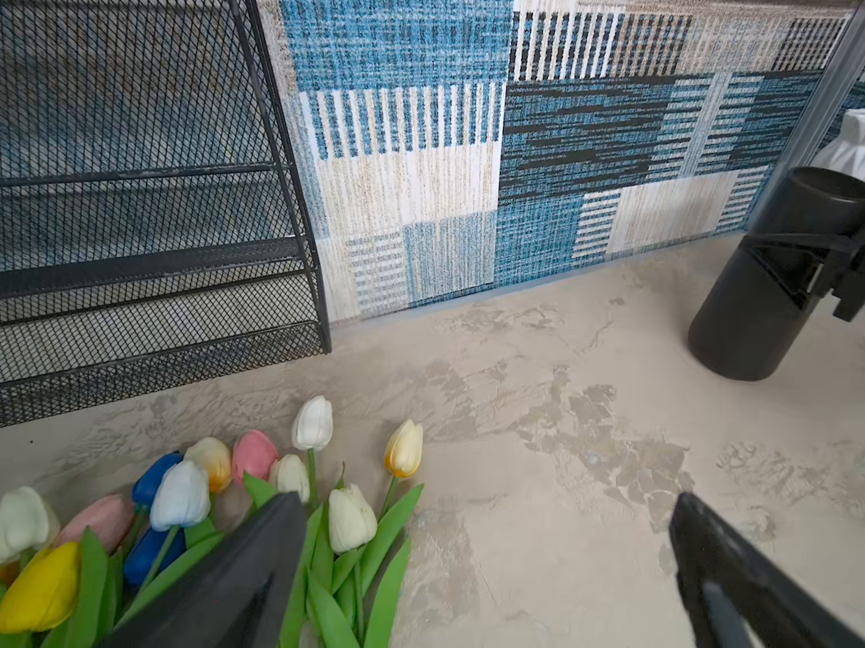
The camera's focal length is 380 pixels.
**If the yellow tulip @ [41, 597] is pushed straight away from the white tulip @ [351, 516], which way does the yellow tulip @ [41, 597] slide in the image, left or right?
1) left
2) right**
1

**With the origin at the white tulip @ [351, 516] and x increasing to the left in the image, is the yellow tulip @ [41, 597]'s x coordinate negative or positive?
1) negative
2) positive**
2

